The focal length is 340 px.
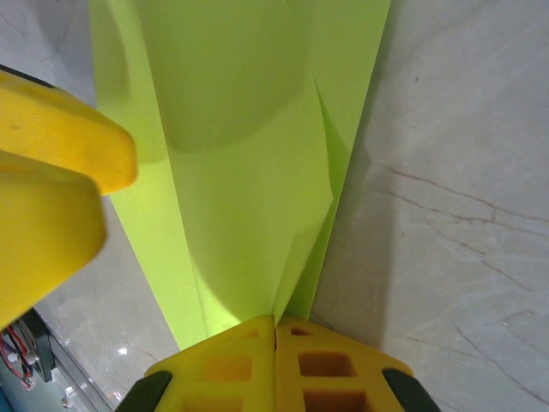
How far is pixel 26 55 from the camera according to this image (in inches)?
5.64

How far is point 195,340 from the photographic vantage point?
0.125 meters

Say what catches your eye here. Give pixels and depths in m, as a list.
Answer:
- paper plane (249,172): 0.080 m

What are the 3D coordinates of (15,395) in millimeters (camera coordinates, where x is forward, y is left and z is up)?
(559, 427, -314)

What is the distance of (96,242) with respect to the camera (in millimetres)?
60

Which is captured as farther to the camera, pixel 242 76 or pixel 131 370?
pixel 131 370

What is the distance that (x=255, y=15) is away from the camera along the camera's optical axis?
0.217 feet

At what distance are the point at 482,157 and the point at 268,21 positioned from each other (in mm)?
45

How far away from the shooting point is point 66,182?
0.179ft

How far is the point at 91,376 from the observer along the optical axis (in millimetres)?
236

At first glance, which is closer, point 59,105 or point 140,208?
point 59,105

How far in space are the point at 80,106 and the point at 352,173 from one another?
7.9cm

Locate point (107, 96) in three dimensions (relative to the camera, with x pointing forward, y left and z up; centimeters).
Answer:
(11.1, 5.4, 3.7)

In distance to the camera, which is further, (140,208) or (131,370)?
(131,370)

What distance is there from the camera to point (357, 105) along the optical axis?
6.0 centimetres

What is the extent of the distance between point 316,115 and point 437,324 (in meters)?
0.047

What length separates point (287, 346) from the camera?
7.2 centimetres

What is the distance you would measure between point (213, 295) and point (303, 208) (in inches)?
1.96
